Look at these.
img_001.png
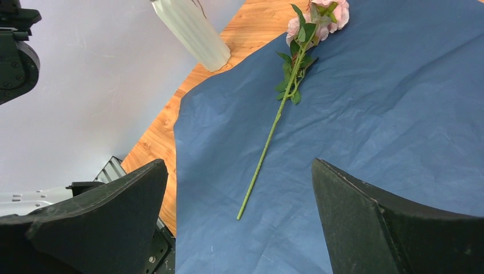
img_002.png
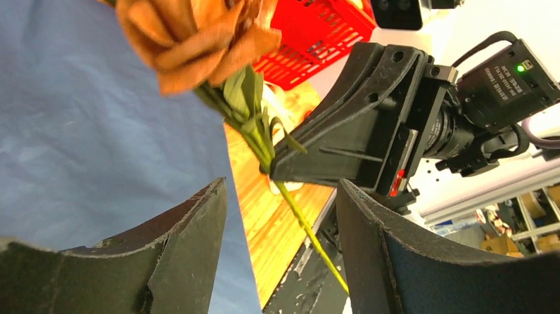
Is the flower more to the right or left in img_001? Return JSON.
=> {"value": "right"}
